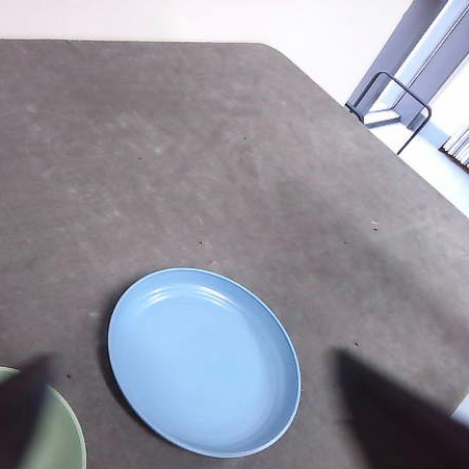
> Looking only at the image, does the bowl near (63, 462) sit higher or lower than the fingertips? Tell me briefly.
In the image, the bowl near (63, 462) appears lower than the fingertips.
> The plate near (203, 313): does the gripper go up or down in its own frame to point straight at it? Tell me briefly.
It's down in the gripper's frame.
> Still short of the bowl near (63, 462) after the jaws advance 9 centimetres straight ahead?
Yes.
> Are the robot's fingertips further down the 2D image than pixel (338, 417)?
No.
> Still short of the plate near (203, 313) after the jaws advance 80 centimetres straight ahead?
No.
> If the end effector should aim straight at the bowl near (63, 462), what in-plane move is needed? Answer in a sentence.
Move the gripper 9.6 centimetres to the left and 19.2 centimetres down.
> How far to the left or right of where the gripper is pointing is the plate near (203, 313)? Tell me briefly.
0.8 centimetres to the right or so.
